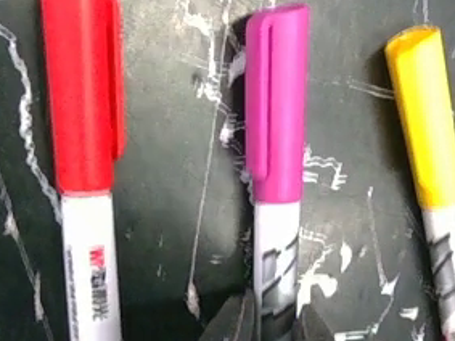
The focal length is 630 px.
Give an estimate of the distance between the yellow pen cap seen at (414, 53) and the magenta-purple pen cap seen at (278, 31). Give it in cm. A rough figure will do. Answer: ~3 centimetres
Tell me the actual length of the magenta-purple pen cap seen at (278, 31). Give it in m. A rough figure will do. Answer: ~0.04 metres
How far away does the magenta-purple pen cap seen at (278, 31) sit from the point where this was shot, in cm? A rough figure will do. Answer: ~12 centimetres
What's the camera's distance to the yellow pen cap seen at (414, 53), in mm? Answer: ~139 millimetres
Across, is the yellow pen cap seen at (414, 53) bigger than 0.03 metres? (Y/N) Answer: N
